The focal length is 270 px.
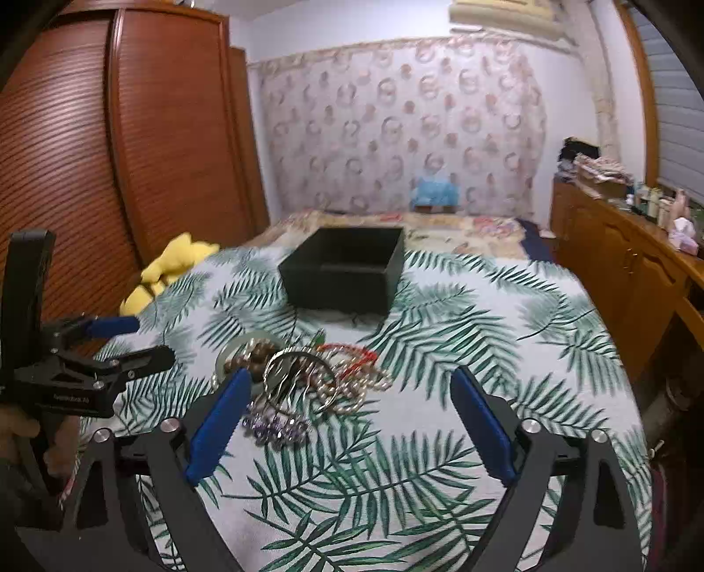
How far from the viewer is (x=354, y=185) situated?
2110 millimetres

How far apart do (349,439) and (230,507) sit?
10.6 cm

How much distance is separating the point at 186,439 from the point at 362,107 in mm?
2263

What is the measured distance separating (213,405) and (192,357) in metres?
0.24

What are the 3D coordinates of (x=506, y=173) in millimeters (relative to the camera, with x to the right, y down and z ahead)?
(1185, -939, 1660)

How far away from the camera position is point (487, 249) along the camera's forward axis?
1.06m

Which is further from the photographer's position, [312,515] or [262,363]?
[262,363]

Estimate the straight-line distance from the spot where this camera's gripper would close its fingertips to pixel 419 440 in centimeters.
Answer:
9.4

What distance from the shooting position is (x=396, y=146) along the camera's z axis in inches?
72.99

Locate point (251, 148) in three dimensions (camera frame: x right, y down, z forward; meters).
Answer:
(-0.869, -1.315, 2.029)

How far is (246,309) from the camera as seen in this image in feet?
1.12

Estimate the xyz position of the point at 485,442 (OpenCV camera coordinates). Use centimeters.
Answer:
(4.5, 4.9, 7.3)

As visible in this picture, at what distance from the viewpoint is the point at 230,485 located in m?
0.15

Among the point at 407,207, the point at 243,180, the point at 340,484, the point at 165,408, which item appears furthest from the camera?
the point at 407,207

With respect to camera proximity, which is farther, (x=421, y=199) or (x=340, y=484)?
(x=421, y=199)

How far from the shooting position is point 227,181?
1218 millimetres

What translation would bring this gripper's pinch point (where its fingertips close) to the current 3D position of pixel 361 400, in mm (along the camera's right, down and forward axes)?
(8, 47, 80)

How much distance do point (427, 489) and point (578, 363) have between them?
0.19 meters

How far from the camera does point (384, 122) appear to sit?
1.77 meters

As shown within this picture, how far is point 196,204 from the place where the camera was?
1.05 meters

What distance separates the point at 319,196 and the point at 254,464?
7.619 feet

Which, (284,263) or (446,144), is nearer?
(284,263)

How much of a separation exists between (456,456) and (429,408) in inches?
1.88

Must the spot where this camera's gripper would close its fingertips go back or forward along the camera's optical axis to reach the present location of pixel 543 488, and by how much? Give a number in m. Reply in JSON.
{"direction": "back", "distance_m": 0.088}

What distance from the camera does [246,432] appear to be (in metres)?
0.19

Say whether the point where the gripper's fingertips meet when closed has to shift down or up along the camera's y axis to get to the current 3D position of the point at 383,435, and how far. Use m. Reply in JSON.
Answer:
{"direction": "down", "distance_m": 0.066}

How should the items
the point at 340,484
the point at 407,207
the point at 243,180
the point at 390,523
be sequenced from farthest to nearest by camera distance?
the point at 407,207 > the point at 243,180 > the point at 340,484 > the point at 390,523
